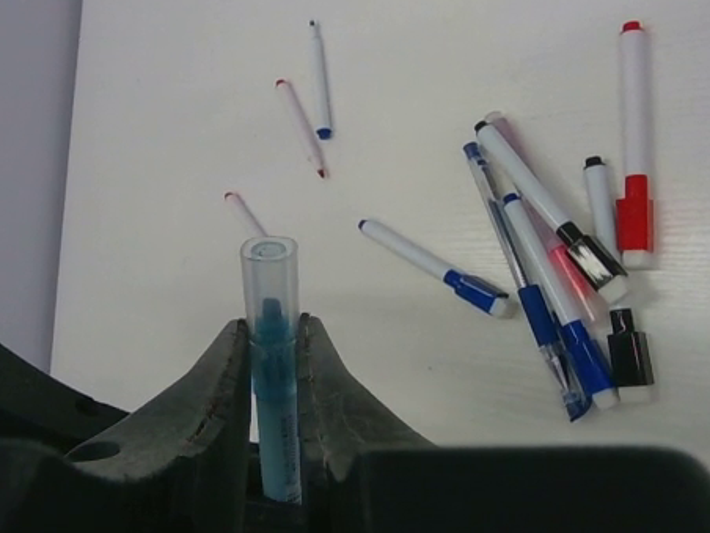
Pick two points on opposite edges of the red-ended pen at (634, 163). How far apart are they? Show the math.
True span ≈ 11.0 cm
Edges: (634, 21), (634, 268)
Span in pixels = 268 - 21 = 247 px
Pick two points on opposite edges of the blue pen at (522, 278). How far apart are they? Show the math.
True span ≈ 14.7 cm
Edges: (465, 144), (581, 416)
Span in pixels = √((581 - 465)² + (416 - 144)²) = 296 px
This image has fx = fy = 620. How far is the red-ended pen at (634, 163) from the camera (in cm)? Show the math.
Depth = focal length × true span / span in pixels = 620 × 11.0 / 247 = 27.6 cm
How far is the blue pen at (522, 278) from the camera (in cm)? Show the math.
Depth = focal length × true span / span in pixels = 620 × 14.7 / 296 = 30.8 cm
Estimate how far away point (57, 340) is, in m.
0.70
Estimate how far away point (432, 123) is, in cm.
35.4
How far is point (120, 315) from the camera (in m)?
0.60
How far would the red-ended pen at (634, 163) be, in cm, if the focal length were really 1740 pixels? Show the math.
Depth = focal length × true span / span in pixels = 1740 × 11.0 / 247 = 77.5 cm
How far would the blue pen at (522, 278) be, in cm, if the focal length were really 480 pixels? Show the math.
Depth = focal length × true span / span in pixels = 480 × 14.7 / 296 = 23.8 cm
